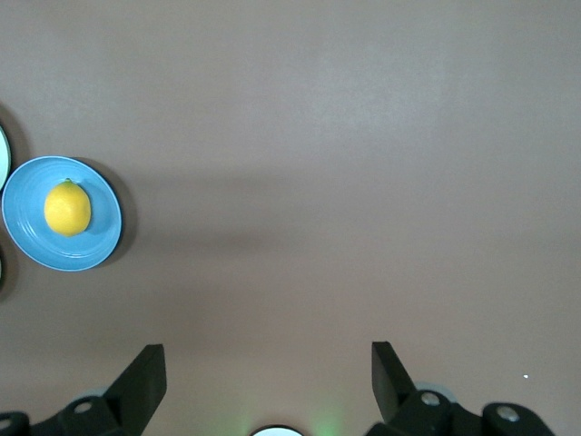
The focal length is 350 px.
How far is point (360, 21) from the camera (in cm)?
53.0
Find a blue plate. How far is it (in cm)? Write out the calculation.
Position in the image: (79, 252)
Endpoints: (17, 168), (105, 257)
Apparent span = sqrt((105 - 17)^2 + (257 - 168)^2) = 125 px
Actual span ≈ 19.7 cm
Distance from the camera = focal length * actual span / apparent span = 350 * 19.7 / 125 = 55.2 cm
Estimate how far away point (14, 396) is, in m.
0.699
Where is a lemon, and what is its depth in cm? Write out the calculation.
Position in the image: (67, 204)
Endpoints: (50, 227), (85, 192)
Apparent span = sqrt((85 - 50)^2 + (227 - 192)^2) = 49 px
Actual span ≈ 7.4 cm
Distance from the camera = focal length * actual span / apparent span = 350 * 7.4 / 49 = 52.9 cm
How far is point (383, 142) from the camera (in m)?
0.573
